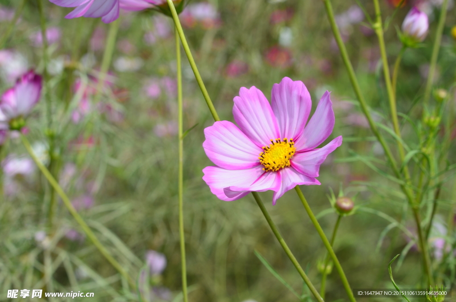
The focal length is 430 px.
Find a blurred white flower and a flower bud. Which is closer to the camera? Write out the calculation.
Blurred white flower: at (128, 63), depth ≈ 75.7 cm
Flower bud: at (416, 25), depth ≈ 25.6 cm
Depths: 25.6 < 75.7
Closer: flower bud
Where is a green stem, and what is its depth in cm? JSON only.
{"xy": [76, 214], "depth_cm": 29.1}
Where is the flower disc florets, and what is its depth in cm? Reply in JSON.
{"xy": [277, 154], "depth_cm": 20.6}
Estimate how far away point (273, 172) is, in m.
0.20
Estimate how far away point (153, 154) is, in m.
0.48
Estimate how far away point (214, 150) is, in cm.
19.7
